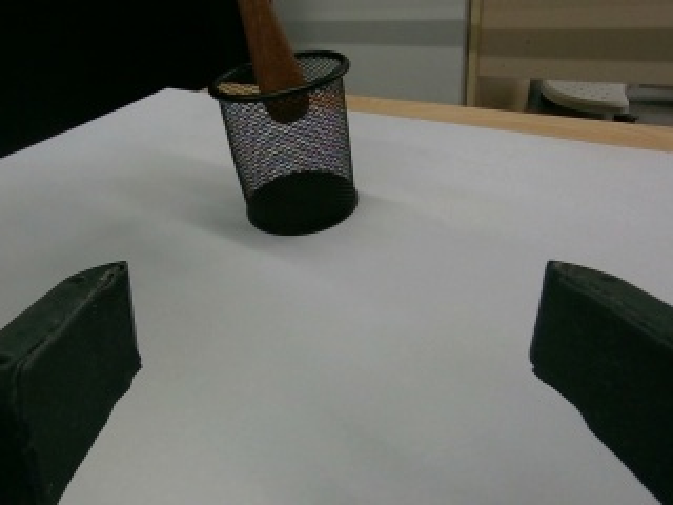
which farther the spot at pixel 411,322 vs the spot at pixel 598,221 ... spot at pixel 598,221
sensor-to-spot at pixel 442,179 distance (mm) ... 352
line length the spot at pixel 598,221 to the spot at pixel 598,59 (mm) ... 1212
depth of the spot at pixel 598,59 (mm) ... 1264
the spot at pixel 585,373 depth from viewpoint (mm) ... 88
